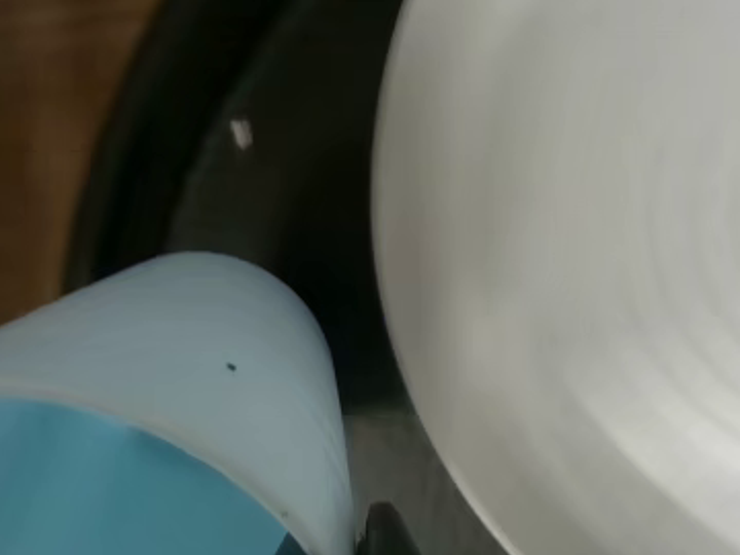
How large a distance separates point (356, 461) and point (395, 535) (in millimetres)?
85

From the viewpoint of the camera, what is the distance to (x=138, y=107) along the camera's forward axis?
6.32 inches

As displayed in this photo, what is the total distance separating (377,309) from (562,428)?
48 mm

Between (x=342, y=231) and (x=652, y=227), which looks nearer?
(x=652, y=227)

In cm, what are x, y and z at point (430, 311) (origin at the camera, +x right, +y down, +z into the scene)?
(1.2, 0.7, 13.4)

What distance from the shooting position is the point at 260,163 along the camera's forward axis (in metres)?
0.163

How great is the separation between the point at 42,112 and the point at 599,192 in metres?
0.161

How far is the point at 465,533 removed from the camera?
0.154m

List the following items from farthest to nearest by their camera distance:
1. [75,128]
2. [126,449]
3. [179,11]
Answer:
[75,128] → [179,11] → [126,449]

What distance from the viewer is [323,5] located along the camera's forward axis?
0.151 m

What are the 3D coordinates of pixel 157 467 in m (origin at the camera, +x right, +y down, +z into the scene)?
(-0.042, 0.037, 0.128)

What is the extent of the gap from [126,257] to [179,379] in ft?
0.353

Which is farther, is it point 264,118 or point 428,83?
point 264,118

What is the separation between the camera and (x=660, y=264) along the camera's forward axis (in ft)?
0.422

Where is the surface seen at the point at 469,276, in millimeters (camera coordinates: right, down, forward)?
(20, 0, 137)

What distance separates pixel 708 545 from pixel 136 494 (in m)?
0.110

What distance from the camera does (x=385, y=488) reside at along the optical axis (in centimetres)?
16.1

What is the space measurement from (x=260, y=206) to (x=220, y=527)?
0.077 meters

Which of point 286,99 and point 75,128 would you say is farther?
point 75,128

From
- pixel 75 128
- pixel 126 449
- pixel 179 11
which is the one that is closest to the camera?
pixel 126 449

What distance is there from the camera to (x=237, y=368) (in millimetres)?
90

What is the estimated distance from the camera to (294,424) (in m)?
0.089

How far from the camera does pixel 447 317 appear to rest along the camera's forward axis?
5.33 inches
